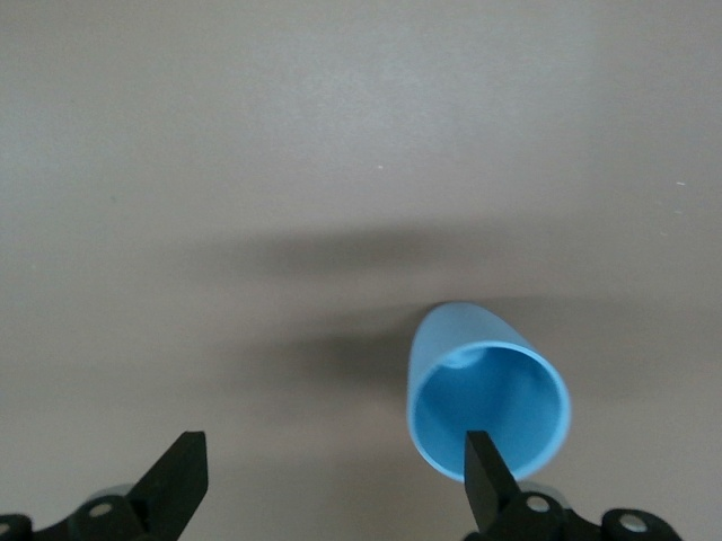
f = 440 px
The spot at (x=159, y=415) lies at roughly 33.5 centimeters from the camera.
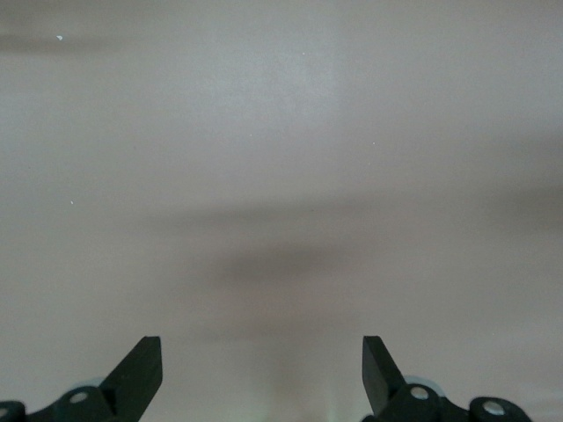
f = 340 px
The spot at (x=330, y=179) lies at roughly 55.3 centimeters from the camera.
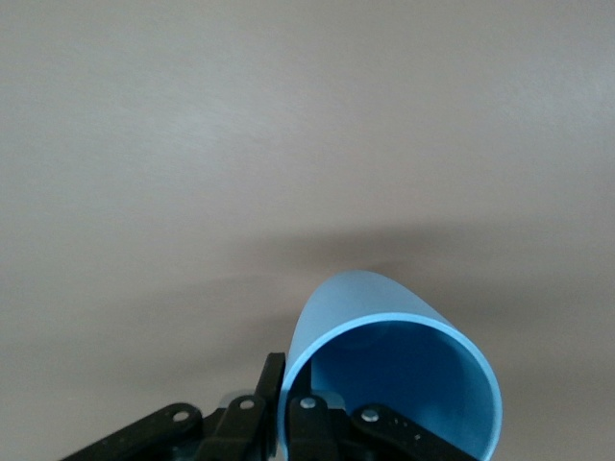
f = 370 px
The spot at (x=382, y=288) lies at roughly 18.4 centimeters from the camera.
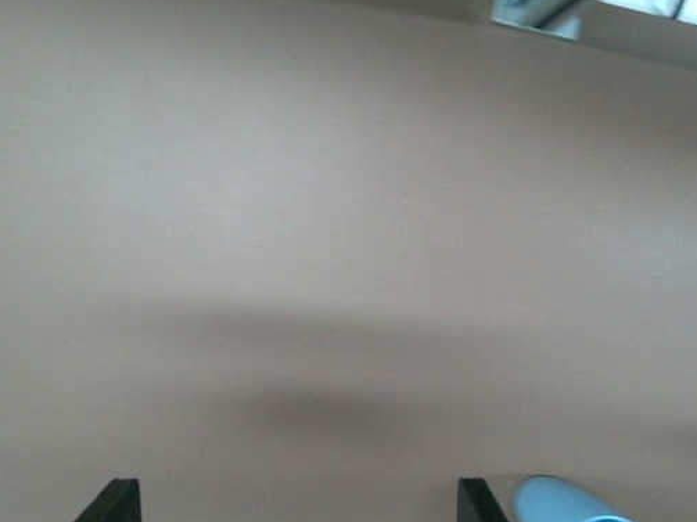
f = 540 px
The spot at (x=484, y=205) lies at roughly 50.0 centimeters from the camera.
